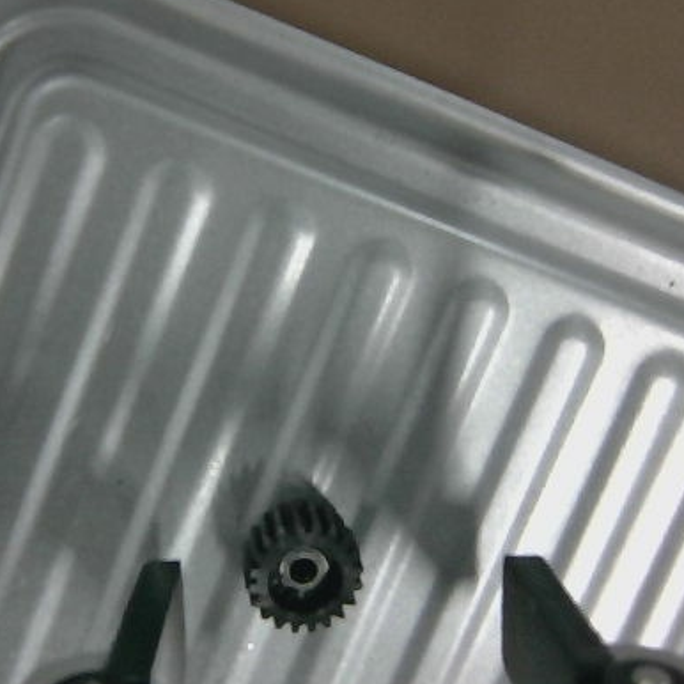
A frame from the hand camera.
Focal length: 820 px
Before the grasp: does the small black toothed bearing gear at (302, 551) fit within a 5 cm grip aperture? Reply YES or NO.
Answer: YES
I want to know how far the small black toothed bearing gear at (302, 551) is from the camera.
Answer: around 15.2 cm
